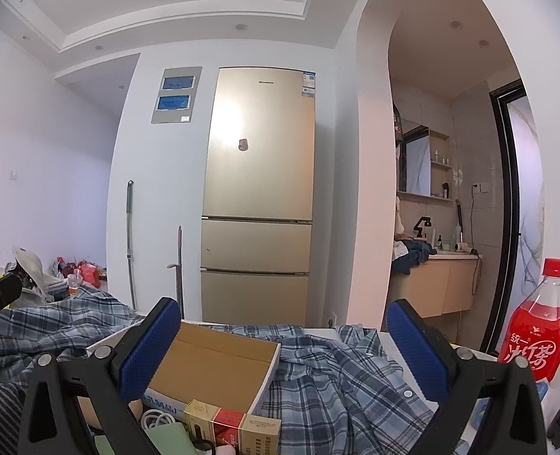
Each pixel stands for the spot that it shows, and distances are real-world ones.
Query: Measure point (334, 370) to point (309, 197), straight line. A rough figure will do.
Result: 0.9 m
Query: What's the distance to point (402, 199) from the camera position? A rough figure will do.
Result: 1.7 m
Query: Depth estimate for point (334, 370), please. A rough figure will do.
Result: 0.3 m
Query: What is the distance between the camera and point (309, 197)? A rough figure will do.
Result: 1.1 m
Query: Now determine: point (234, 135) or point (74, 188), which is farther from the camera?
Result: Point (74, 188)
